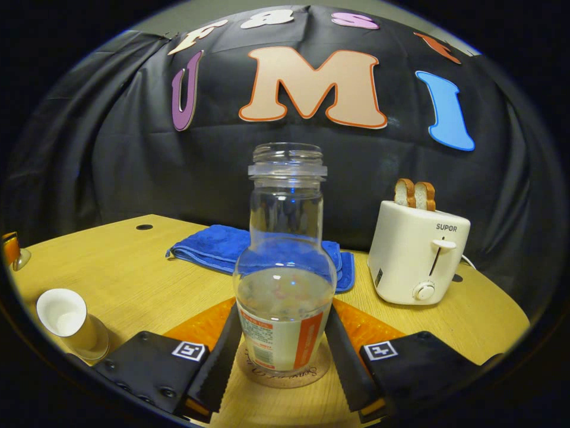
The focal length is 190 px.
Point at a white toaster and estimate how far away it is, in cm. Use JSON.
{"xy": [421, 236], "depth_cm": 20.2}
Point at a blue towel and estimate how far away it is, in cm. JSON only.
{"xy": [212, 247], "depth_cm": 36.5}
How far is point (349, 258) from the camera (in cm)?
37.6
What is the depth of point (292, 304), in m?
0.083
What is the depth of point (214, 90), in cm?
41.7
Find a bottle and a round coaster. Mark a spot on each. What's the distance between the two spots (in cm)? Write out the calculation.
Bottle: at (284, 275), depth ≈ 8.7 cm
Round coaster: at (323, 360), depth ≈ 13.5 cm
Difference across the image ≈ 13.3 cm
Depth difference = 13.5 - 8.7 = 4.8 cm
Distance = √(difference across the image² + depth difference²) = √(13.3² + 4.8²) = 14.1 cm
